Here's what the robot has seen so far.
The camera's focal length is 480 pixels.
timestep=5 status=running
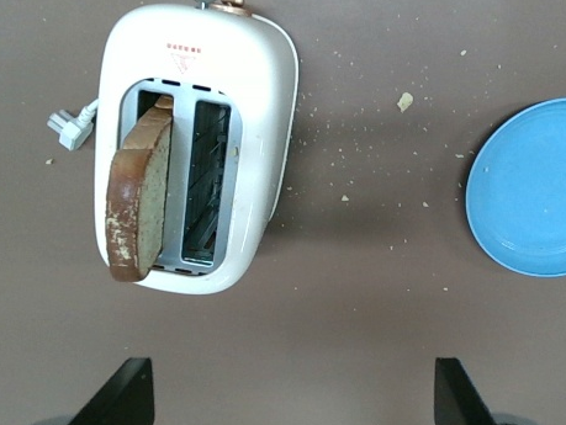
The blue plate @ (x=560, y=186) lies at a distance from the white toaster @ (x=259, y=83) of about 0.360 meters.
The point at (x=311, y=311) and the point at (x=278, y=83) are 0.320 meters apart.
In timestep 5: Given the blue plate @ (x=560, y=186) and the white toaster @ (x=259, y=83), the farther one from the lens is the blue plate.
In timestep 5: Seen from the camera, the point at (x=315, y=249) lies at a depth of 0.551 meters.
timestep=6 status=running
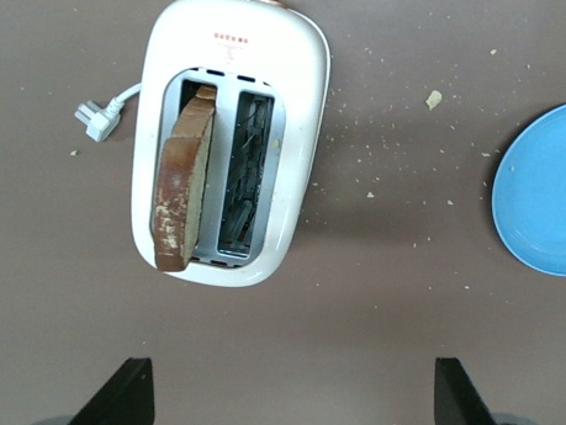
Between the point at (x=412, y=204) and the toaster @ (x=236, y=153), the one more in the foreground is the toaster @ (x=236, y=153).
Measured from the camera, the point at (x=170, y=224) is 0.296 meters away.
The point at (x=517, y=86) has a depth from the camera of 0.467 meters.
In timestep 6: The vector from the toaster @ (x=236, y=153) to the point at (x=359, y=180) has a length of 0.190 meters.
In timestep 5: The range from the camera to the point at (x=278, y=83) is 0.344 meters.
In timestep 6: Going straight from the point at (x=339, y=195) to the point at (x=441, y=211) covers 0.116 meters.
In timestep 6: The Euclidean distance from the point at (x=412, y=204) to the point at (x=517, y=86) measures 0.164 meters.
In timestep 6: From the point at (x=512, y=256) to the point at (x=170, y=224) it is 0.410 meters.
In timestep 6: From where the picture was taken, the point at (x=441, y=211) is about 0.521 meters away.
